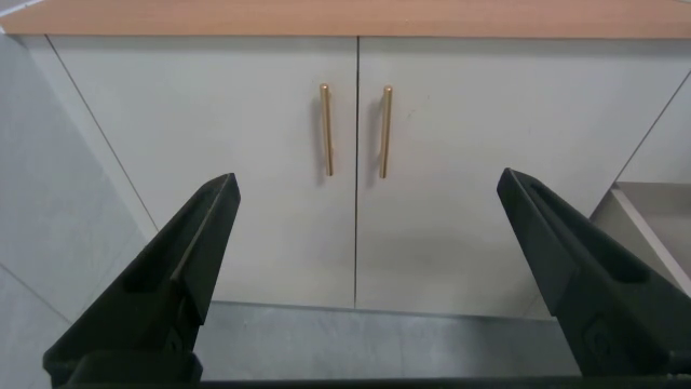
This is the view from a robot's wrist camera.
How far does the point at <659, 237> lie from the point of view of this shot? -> Somewhere near 587 mm.
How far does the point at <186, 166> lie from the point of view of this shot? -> Somewhere near 536 mm.
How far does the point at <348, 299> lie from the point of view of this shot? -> Somewhere near 776 mm.
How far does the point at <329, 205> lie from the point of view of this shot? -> Somewhere near 573 mm.
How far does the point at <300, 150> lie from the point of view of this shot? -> Somewhere near 500 mm.
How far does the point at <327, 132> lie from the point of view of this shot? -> Somewhere near 464 mm.
